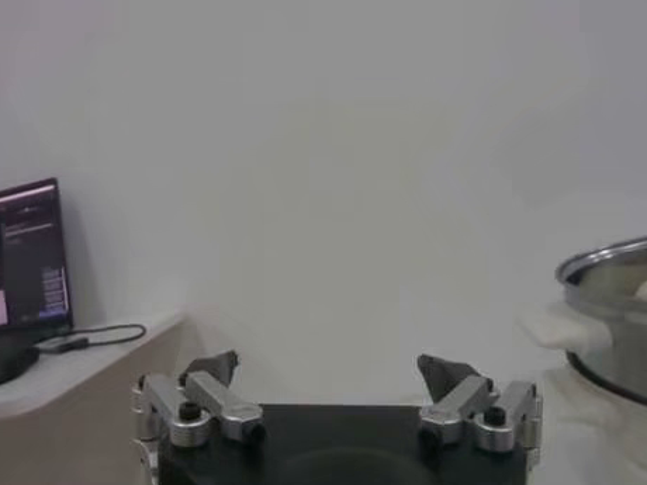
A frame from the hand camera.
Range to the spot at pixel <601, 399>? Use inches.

13.6 in

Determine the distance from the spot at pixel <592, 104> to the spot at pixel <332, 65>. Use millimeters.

371 mm

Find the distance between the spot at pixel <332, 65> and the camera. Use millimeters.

705 mm

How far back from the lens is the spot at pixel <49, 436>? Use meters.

0.826 m

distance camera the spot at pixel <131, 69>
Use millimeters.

761 mm

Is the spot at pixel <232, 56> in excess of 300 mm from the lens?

yep

